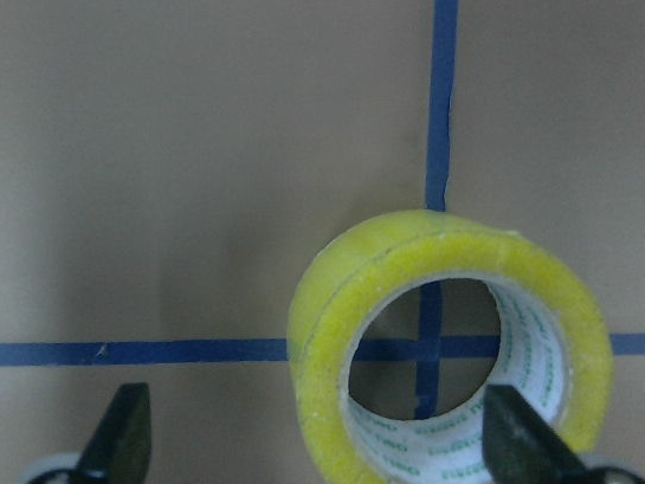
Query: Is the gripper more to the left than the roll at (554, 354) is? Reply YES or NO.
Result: YES
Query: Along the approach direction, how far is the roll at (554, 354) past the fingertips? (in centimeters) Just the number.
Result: 4.3
